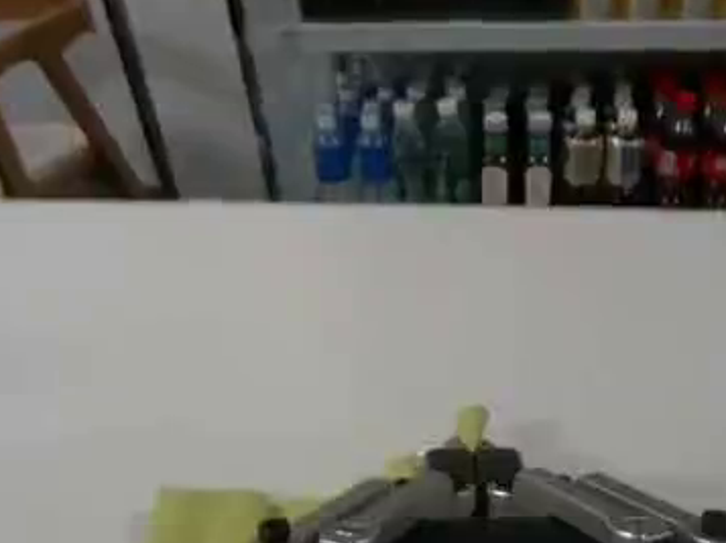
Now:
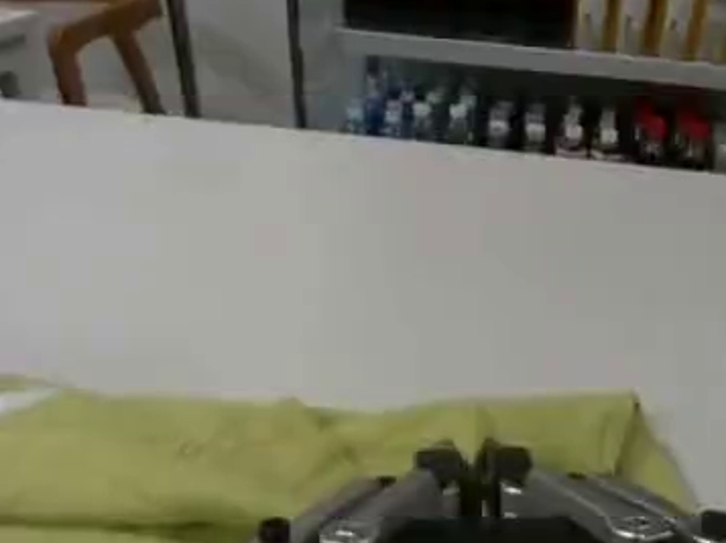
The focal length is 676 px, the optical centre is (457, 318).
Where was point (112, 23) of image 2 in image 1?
[32, 45]
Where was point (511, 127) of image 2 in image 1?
[510, 120]
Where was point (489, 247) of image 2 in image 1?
[541, 429]
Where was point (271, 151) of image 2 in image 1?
[181, 247]
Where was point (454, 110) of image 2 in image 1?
[441, 106]
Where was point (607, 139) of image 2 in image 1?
[625, 122]
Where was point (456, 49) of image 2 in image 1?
[437, 35]
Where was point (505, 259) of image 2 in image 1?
[575, 458]
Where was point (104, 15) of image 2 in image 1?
[22, 36]
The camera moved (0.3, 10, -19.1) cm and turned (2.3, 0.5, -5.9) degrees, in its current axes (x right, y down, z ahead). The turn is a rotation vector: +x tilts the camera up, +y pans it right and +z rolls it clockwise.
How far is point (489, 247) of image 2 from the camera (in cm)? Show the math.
Same point in image 1: (541, 429)
Lens distortion: small
Without the rotation = (541, 429) rotated by (-2.3, -0.5, 5.9) degrees = (522, 465)
Disparity in y = 465 - 247 = 218 px
Pixels from centre = 465 - 318 = 147 px
Depth = (focal length × move down - pixels from centre × move ahead) / disparity = (676 × 10 - 147 × (-19.1)) / 218 = (6760 - (-2807.7)) / 218 = 9567.7 / 218 = 43.9 cm
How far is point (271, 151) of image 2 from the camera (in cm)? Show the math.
Same point in image 1: (181, 247)
Lens distortion: small
Without the rotation = (181, 247) rotated by (-2.3, -0.5, 5.9) degrees = (183, 246)
Disparity in y = 246 - 151 = 95 px
Pixels from centre = 246 - 318 = -72 px
Depth = (focal length × move down - pixels from centre × move ahead) / disparity = (676 × 10 - (-72) × (-19.1)) / 95 = (6760 - 1375.2) / 95 = 5384.8 / 95 = 56.7 cm
